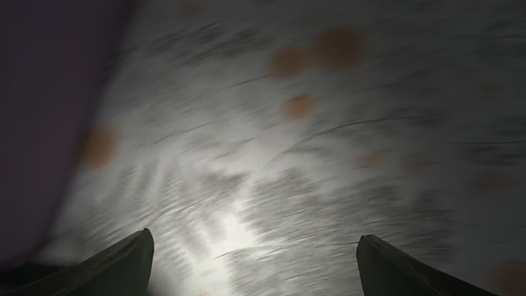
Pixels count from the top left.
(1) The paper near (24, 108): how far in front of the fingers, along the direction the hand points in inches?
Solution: 6.0 inches
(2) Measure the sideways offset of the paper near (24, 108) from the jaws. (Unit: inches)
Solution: 6.9 inches left
